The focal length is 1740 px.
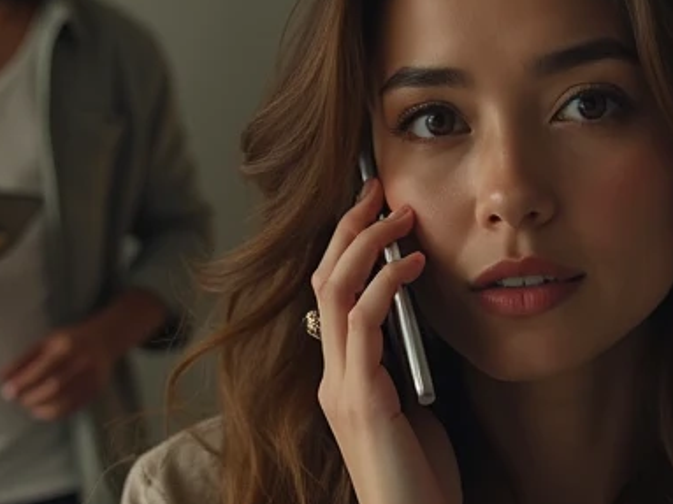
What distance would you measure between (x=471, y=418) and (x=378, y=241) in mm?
238

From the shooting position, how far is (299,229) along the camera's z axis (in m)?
1.31

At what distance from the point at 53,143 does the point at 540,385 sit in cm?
135

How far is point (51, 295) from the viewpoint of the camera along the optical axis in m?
2.54

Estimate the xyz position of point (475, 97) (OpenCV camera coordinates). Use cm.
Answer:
(10, -11, 120)

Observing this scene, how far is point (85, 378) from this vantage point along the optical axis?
2461 millimetres

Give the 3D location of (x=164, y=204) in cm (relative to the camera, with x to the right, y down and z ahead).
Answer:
(-27, -8, 279)

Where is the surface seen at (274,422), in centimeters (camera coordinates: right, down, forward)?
(-5, 13, 133)

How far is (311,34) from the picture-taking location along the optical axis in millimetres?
1285

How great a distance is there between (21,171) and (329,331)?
54.0 inches

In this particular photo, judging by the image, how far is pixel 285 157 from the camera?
130 cm

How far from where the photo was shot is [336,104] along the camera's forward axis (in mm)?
1243

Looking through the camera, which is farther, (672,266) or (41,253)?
(41,253)

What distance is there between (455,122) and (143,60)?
1563 millimetres

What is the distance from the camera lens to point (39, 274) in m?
2.54

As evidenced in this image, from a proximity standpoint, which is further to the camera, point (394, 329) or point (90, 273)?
point (90, 273)

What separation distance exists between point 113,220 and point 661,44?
1.61 m

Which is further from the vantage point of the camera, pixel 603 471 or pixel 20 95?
pixel 20 95

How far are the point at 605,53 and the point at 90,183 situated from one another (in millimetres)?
1497

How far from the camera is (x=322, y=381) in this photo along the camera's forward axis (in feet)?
4.26

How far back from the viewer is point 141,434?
2765 millimetres
